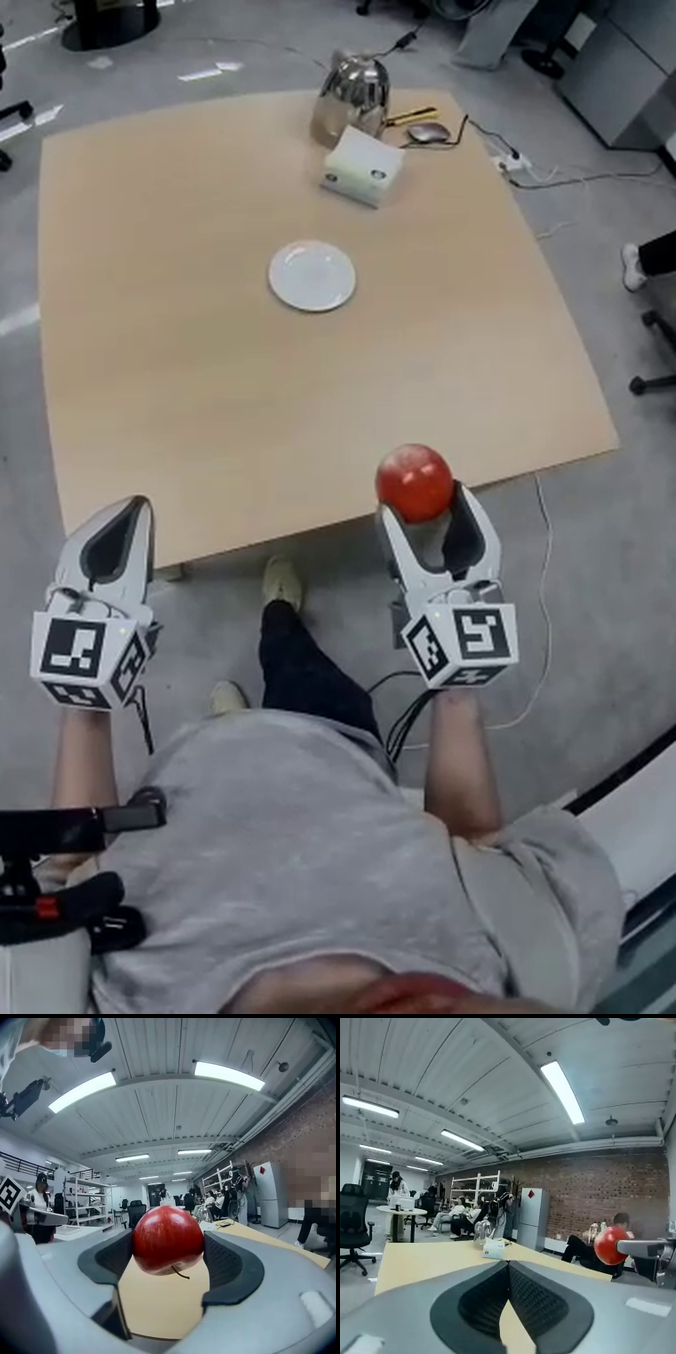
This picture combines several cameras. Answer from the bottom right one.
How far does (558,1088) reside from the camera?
52.92 inches

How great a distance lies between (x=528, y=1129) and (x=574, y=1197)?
184.2 cm

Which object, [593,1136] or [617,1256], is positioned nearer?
[617,1256]

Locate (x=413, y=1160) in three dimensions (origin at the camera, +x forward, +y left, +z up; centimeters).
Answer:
(479.8, 384.7, 110.7)

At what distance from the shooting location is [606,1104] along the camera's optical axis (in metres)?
1.746

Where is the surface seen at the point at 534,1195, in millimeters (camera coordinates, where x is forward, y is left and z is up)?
(2873, -569, -199)

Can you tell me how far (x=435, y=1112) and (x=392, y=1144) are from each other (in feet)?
10.768

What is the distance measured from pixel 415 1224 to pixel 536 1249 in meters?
3.613

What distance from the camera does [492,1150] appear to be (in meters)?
4.042

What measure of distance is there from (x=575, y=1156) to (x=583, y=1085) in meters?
1.709

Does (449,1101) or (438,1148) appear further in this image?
(438,1148)

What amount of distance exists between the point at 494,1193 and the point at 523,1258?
3.189 metres

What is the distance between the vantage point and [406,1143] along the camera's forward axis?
382.9cm

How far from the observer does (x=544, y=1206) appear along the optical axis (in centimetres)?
293.7

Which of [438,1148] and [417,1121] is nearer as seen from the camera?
[417,1121]

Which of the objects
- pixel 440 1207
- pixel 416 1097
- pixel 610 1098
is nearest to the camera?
pixel 610 1098

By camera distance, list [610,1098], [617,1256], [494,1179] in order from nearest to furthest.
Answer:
[617,1256], [610,1098], [494,1179]

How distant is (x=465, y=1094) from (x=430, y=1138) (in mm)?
2331

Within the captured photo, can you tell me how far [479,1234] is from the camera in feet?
2.970

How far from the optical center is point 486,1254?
2.427 ft

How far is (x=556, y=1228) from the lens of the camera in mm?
2956

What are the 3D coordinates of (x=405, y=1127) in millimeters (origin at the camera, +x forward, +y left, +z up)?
(2984, 2745, 1638)

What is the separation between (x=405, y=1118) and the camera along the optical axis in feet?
8.509
